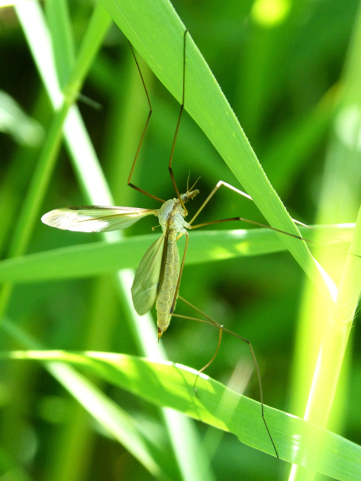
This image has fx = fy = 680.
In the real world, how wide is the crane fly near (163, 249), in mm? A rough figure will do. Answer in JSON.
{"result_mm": 40}

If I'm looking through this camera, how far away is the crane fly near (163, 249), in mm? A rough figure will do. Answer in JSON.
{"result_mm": 102}

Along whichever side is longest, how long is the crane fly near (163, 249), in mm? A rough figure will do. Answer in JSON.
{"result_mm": 70}

